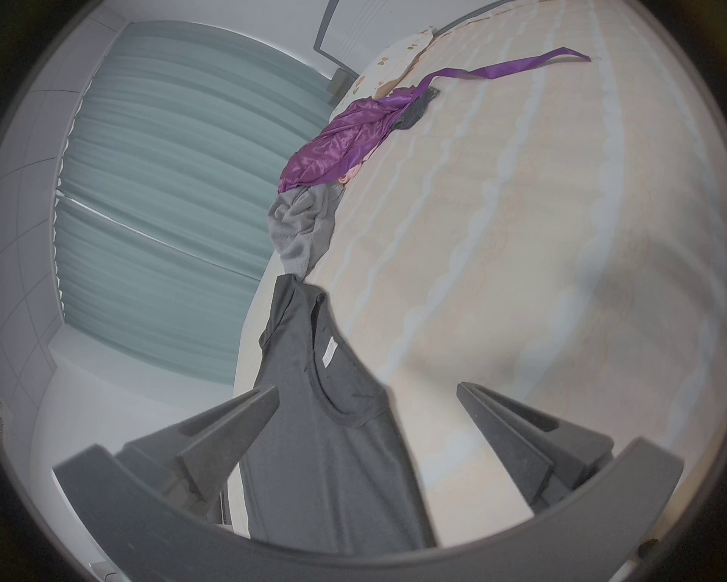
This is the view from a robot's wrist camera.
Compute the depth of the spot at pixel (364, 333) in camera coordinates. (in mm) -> 186
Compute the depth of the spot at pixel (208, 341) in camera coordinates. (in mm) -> 1737
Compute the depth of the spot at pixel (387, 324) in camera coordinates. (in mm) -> 165
